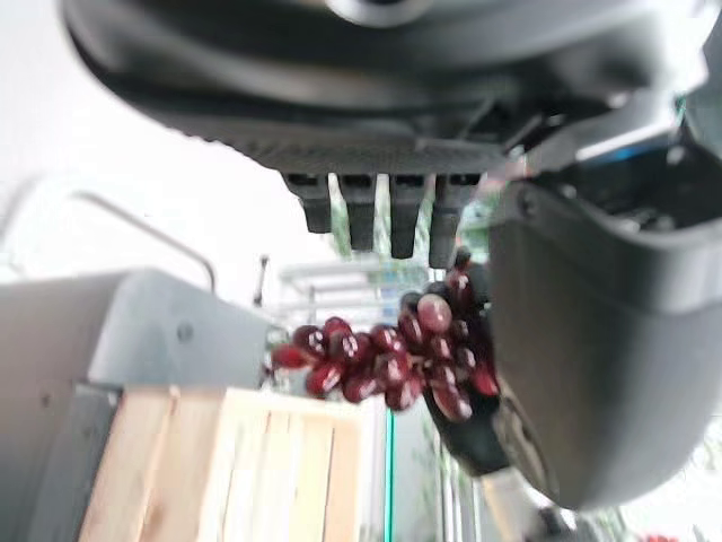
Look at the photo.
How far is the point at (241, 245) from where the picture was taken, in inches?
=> 44.0
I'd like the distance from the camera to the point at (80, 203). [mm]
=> 663
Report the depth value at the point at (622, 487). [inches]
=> 2.7
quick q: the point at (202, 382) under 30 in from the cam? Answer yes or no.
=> Yes
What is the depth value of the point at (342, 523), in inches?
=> 23.5
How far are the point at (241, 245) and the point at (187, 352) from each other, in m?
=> 0.742
